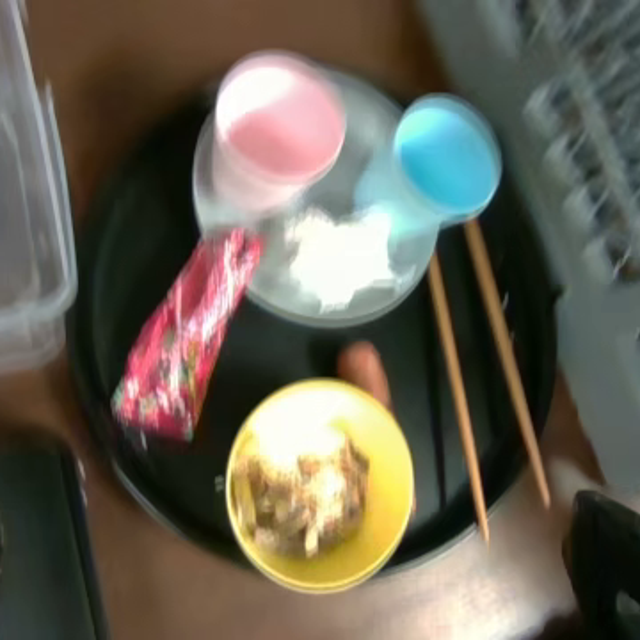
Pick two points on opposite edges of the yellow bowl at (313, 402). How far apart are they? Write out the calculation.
Actual span: about 12.5 cm
Edges: (320, 379), (320, 592)
Span in pixels = 592 - 379 = 213 px
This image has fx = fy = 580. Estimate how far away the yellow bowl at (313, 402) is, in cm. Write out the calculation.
Distance from the camera = focal length * actual span / span in pixels = 580 * 12.5 / 213 = 34.0 cm
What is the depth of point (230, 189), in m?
0.369
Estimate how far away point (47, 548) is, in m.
0.336
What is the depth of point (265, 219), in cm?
40.9
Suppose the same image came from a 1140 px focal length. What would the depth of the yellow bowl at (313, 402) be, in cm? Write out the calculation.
Distance from the camera = focal length * actual span / span in pixels = 1140 * 12.5 / 213 = 66.9 cm
